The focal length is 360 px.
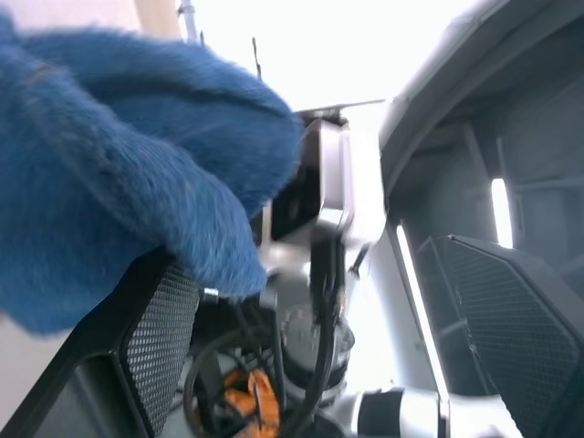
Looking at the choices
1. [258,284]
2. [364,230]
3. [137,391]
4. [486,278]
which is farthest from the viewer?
[364,230]

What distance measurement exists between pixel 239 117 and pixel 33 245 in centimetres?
6.1

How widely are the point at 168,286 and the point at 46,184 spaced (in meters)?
0.040

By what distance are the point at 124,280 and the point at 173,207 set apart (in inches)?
0.69

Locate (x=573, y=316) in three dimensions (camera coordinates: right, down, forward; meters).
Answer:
(0.048, 0.016, 0.060)

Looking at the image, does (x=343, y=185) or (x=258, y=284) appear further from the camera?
(x=343, y=185)

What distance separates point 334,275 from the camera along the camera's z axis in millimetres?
146

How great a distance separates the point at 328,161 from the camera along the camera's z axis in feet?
0.433

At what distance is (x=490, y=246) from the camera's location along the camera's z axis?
8.4 cm

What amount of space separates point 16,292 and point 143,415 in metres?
0.055

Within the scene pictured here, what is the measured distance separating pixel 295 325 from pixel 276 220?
113 millimetres

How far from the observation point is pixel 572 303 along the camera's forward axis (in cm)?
6.3

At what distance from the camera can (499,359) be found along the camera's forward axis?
76mm

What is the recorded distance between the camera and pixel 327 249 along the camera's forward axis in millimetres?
143

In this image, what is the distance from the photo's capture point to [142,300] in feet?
0.212

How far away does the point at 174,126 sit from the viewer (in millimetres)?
88

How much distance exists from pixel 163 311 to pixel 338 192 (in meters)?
0.078

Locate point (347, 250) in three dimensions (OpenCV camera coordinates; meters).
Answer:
(0.021, 0.012, 0.141)

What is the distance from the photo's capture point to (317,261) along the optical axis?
5.85 inches

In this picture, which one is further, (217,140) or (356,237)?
(356,237)

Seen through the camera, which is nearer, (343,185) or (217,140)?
(217,140)

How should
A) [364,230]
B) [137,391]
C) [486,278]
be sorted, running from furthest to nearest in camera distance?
[364,230] > [486,278] > [137,391]

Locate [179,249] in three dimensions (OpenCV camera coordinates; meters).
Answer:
(-0.023, 0.006, 0.070)
